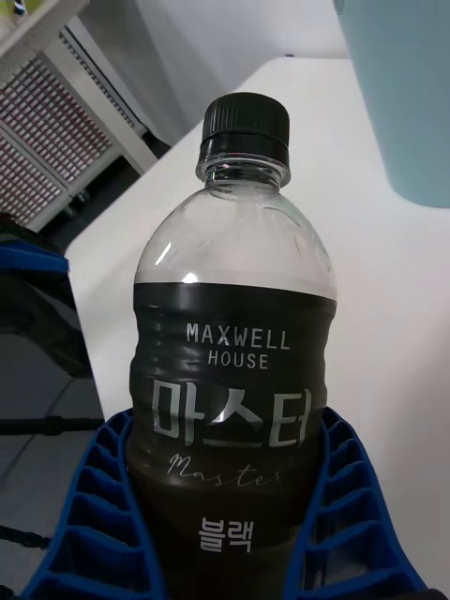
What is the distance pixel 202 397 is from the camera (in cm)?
9.2

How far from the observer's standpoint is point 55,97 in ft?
8.979

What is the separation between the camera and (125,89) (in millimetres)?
2655

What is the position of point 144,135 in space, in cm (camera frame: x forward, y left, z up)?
(328.8, 68.3, 150.2)

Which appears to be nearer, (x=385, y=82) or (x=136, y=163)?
(x=385, y=82)

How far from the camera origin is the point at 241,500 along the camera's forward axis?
92 mm

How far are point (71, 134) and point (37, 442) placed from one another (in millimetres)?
2363

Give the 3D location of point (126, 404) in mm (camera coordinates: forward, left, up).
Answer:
(426, 110, -118)

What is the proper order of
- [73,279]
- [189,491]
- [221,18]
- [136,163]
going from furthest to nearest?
[136,163] → [221,18] → [73,279] → [189,491]

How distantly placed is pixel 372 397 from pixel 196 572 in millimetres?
227

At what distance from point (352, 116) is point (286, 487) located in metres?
0.529

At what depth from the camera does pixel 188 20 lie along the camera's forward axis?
1004mm

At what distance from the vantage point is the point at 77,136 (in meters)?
2.978

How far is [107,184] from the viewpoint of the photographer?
3.344 metres

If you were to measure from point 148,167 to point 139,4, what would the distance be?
1.760 ft

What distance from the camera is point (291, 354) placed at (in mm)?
96

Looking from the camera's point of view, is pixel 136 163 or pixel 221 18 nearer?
pixel 221 18

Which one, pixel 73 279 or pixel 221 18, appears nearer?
pixel 73 279

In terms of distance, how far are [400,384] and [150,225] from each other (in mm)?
484

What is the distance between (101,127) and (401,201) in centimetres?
130.9

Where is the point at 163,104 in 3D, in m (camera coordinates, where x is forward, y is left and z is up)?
(2.000, 0.314, 1.085)

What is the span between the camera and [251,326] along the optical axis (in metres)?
0.092

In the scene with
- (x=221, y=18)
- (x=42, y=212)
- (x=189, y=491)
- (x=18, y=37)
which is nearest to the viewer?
(x=189, y=491)
